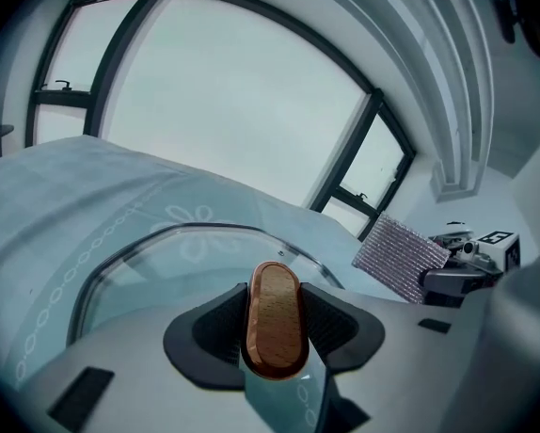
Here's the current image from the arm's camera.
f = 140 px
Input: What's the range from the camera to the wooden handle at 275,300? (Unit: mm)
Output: 88
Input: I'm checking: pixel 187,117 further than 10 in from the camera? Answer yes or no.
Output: yes
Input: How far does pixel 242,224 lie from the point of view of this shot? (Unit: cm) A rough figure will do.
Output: 32
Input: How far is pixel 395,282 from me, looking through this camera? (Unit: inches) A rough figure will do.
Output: 6
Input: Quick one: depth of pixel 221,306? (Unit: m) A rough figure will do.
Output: 0.07
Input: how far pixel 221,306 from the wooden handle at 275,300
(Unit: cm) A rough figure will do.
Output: 4
